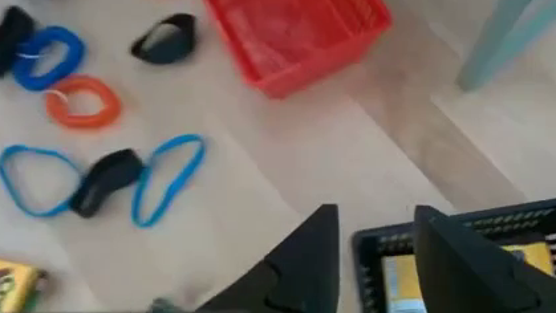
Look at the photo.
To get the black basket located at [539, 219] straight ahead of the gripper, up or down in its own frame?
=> down
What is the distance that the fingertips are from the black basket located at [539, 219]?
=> 21.5 centimeters
